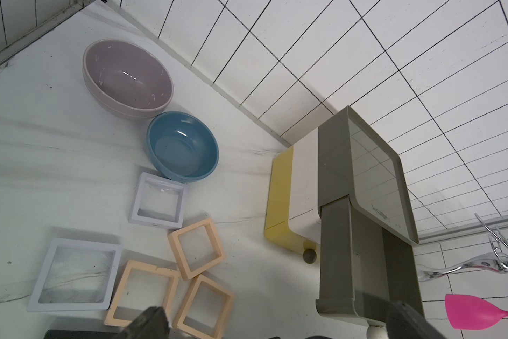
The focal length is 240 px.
Sorting detections by x descending, would the lilac bowl at column 127, row 79 come before or after an object sitting exactly at the image centre? Answer: After.
To keep the lilac bowl at column 127, row 79 in the shot while discarding one half, left or right, which half goes? Answer: Right.
